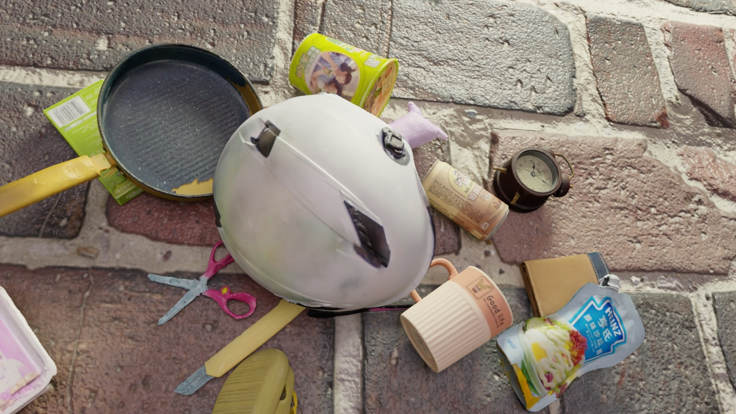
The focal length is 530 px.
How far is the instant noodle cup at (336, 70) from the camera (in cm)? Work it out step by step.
Edge pixels: (292, 57), (392, 90)
Real size ≈ 14.4 cm
Size in pixels = √((392 − 292)² + (90 − 57)²) = 105 px
Depth = focal length × real size ÷ size in pixels = 530 × 14.4 ÷ 105 = 72.7 cm
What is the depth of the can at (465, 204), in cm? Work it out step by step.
Edge pixels: (426, 173), (500, 225)
Real size ≈ 12.1 cm
Size in pixels = √((500 − 426)² + (225 − 173)²) = 90 px
Depth = focal length × real size ÷ size in pixels = 530 × 12.1 ÷ 90 = 71.3 cm
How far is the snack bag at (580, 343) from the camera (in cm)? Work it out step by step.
Edge pixels: (508, 378), (633, 303)
Real size ≈ 18.0 cm
Size in pixels = √((633 − 508)² + (378 − 303)²) = 146 px
Depth = focal length × real size ÷ size in pixels = 530 × 18.0 ÷ 146 = 65.3 cm
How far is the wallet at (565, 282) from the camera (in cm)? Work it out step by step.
Edge pixels: (525, 290), (608, 267)
Real size ≈ 11.3 cm
Size in pixels = √((608 − 525)² + (290 − 267)²) = 86 px
Depth = focal length × real size ÷ size in pixels = 530 × 11.3 ÷ 86 = 69.6 cm
